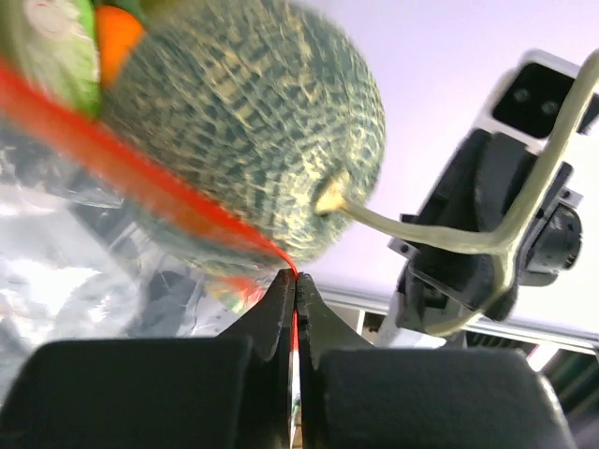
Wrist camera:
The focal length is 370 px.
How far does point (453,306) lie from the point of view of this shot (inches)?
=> 12.5 inches, roughly.
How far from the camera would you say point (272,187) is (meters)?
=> Maybe 0.159 meters.
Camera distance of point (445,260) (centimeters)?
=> The depth is 20.3 centimeters.
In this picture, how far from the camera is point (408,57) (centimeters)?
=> Close to 53.2 centimeters.
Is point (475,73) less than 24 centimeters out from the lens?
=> Nope
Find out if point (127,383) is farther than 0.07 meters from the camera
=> Nope
